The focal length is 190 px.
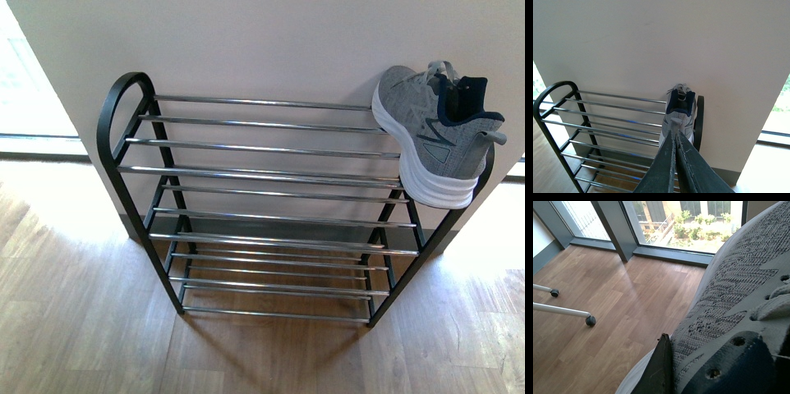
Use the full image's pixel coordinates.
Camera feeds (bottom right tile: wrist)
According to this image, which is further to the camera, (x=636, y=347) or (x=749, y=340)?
(x=636, y=347)

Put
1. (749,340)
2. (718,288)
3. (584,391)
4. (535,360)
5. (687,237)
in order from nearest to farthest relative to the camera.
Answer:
(749,340) < (718,288) < (584,391) < (535,360) < (687,237)

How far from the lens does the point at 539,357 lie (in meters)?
1.027

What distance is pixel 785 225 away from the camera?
0.388 ft

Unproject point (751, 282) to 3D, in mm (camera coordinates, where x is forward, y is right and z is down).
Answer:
(98, 45, -8)

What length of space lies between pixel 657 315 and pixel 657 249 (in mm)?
621

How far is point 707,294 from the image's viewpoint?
0.108 metres

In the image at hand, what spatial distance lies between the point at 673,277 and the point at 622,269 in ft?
1.383

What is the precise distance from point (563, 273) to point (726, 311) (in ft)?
5.701

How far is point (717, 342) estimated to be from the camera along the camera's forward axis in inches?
2.96

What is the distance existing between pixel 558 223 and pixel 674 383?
6.798ft

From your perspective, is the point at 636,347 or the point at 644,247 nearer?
the point at 636,347

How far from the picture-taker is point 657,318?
1008 mm

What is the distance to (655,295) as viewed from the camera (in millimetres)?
1133

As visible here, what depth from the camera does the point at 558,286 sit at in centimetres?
146.7

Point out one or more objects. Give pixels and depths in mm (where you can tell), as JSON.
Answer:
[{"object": "wood floor", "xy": [596, 291], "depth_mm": 1300}, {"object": "big window", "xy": [691, 210]}]

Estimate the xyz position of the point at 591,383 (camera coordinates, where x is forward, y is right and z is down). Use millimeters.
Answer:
(854, -322, 395)

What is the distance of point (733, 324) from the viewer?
0.080 meters
